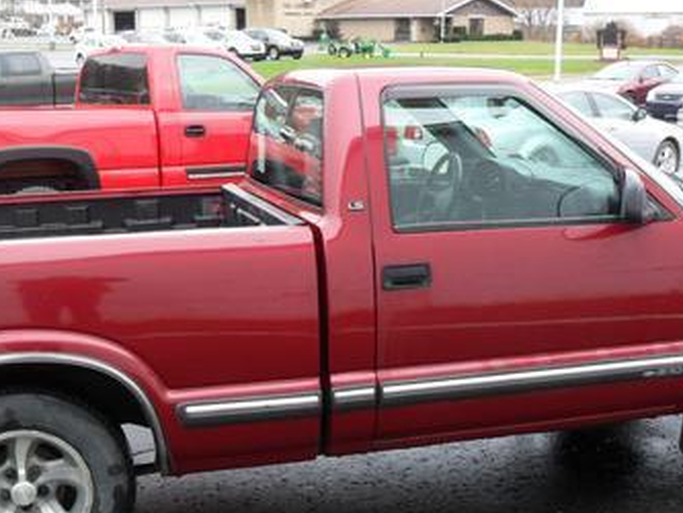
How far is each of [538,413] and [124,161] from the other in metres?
5.56

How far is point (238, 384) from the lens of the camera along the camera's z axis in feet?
12.6

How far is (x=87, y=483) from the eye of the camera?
3819 millimetres

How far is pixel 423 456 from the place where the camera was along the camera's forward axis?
5.21 m

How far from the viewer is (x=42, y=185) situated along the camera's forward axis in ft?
29.1

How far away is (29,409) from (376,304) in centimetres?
126

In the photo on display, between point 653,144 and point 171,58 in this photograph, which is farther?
point 653,144

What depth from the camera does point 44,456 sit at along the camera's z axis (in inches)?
152

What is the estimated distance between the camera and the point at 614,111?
16247 millimetres

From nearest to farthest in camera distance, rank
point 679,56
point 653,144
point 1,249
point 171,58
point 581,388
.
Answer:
point 1,249 → point 581,388 → point 171,58 → point 653,144 → point 679,56

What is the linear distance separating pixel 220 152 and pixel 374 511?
5339 mm

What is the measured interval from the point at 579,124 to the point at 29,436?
2.36m

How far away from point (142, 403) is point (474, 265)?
1.30m

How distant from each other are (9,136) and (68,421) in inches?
208

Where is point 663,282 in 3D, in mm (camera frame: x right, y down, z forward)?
(1250, 101, 4297)

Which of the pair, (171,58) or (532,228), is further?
(171,58)

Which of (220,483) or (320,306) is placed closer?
(320,306)

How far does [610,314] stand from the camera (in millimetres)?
4252

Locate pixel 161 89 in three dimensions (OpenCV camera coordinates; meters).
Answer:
(-1.53, -1.41, 9.35)

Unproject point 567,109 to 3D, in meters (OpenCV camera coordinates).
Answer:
(0.89, -0.57, 4.37)

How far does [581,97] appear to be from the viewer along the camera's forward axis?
53.9 ft

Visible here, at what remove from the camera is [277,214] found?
438 centimetres

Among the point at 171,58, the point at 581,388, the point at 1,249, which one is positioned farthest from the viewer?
the point at 171,58
